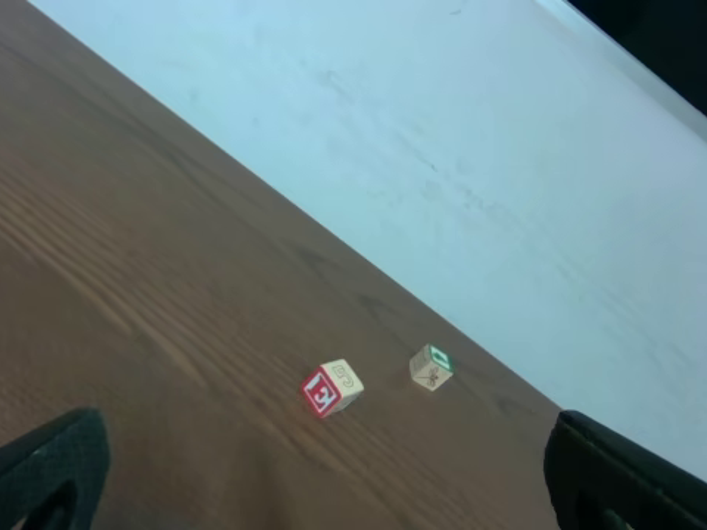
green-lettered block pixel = <432, 367>
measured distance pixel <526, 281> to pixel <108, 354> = 0.531 m
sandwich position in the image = no sandwich visible
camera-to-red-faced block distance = 0.357 m
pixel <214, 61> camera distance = 0.604 m
